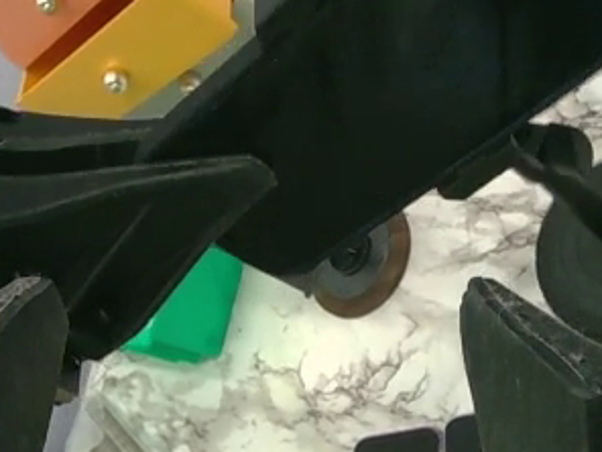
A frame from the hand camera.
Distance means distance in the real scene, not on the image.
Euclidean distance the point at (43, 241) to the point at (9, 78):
65.1 cm
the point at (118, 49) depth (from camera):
64.9 cm
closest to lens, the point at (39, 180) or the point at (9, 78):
the point at (39, 180)
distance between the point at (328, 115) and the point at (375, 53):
2.4 cm
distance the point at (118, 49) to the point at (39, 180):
44.6 cm
